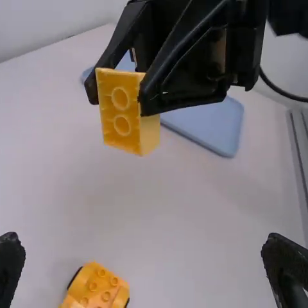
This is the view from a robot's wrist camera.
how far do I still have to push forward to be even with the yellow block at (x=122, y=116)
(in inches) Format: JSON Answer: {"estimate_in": 2.3}
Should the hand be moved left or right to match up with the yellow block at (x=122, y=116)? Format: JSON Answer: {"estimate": "left"}
